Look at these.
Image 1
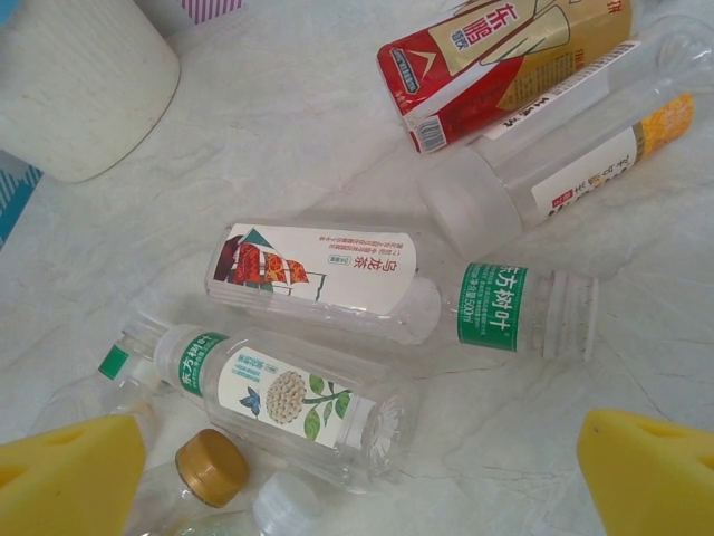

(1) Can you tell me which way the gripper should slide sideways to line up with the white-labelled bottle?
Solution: right
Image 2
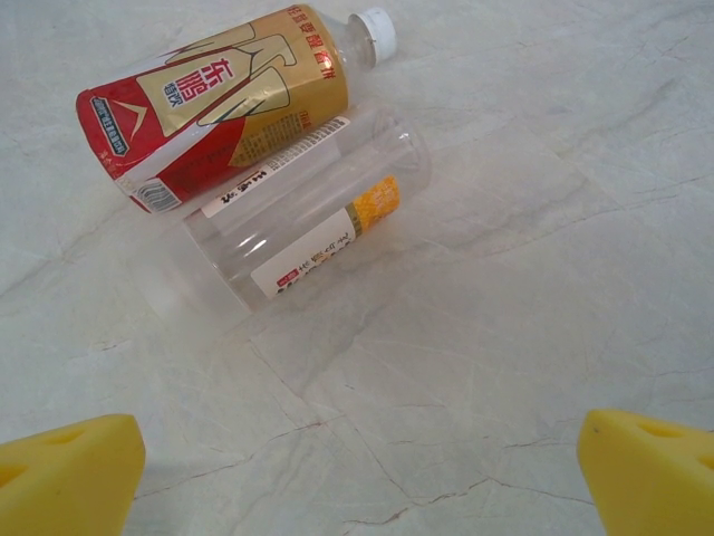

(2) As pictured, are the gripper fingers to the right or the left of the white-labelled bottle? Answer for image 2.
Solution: right
